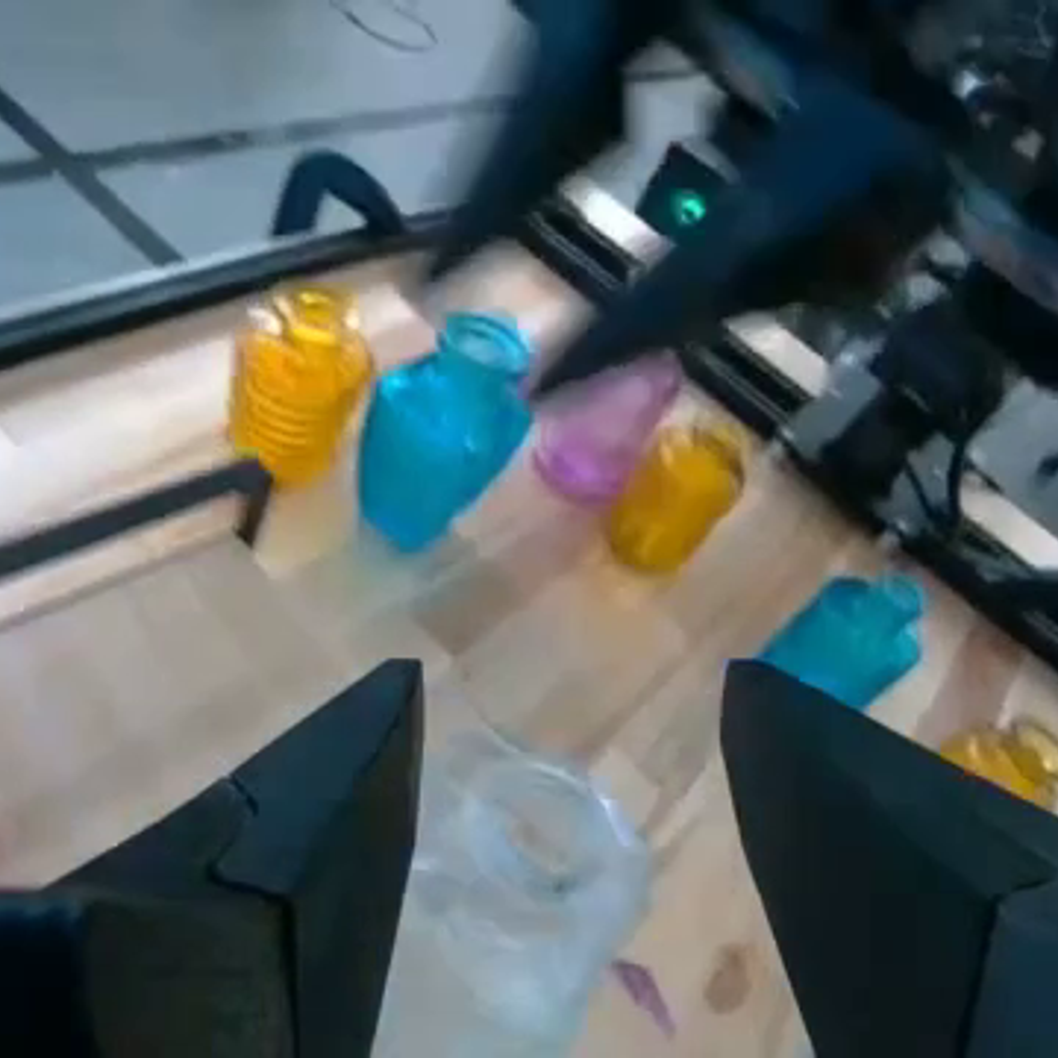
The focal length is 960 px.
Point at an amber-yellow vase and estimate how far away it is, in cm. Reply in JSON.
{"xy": [301, 351], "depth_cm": 47.4}
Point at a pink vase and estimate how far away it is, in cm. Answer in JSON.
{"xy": [601, 421], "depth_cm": 59.4}
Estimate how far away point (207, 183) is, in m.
2.301
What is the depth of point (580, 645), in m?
0.538
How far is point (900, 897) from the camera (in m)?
0.069
